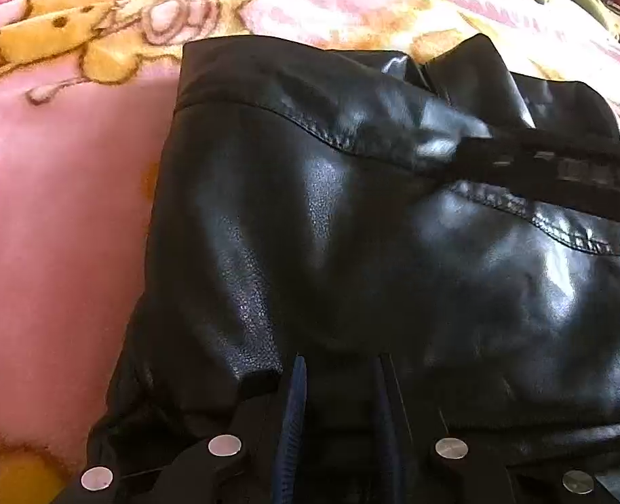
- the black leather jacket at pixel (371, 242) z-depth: 0.134 m
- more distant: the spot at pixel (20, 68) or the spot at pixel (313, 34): the spot at pixel (313, 34)
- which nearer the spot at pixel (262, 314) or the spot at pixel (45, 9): the spot at pixel (262, 314)
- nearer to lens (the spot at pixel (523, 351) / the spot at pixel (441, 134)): the spot at pixel (523, 351)
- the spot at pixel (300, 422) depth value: 0.096 m
